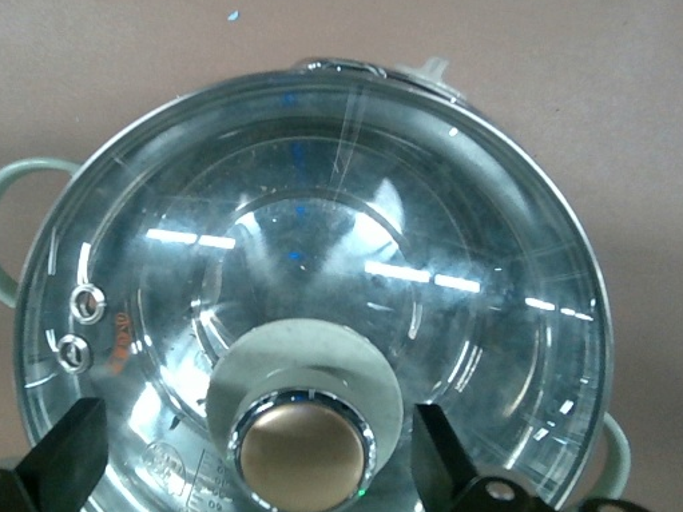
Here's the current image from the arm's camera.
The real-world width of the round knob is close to 3.6 cm.
